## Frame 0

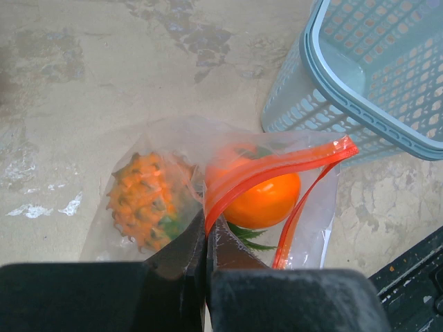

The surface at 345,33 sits 0.455 metres from the camera.
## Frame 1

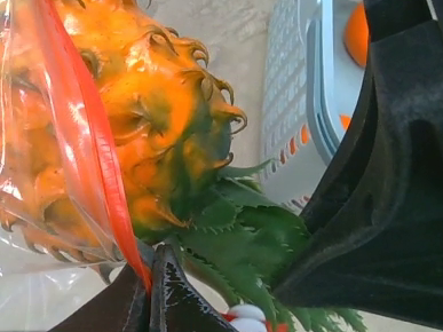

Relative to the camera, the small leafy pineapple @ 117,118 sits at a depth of 0.125 metres.
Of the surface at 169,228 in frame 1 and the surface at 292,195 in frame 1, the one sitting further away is the surface at 292,195 in frame 1.
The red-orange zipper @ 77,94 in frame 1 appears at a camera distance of 0.115 metres.
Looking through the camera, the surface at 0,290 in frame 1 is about 0.333 metres away.
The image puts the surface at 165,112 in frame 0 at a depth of 0.368 metres.
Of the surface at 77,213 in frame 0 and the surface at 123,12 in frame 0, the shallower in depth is the surface at 77,213 in frame 0.
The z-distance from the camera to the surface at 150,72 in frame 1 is 0.131 metres.
